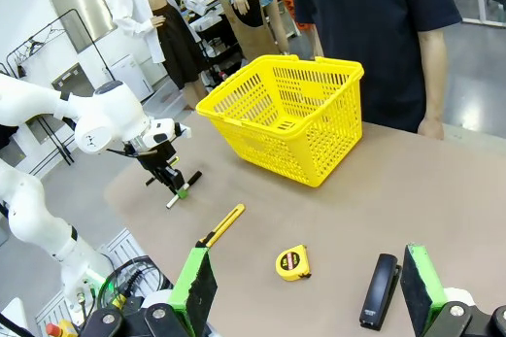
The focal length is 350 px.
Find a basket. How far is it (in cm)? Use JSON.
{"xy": [287, 111], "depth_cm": 99.4}
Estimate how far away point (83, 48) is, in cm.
343.7
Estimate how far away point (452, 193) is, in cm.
63.6
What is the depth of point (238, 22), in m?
2.236
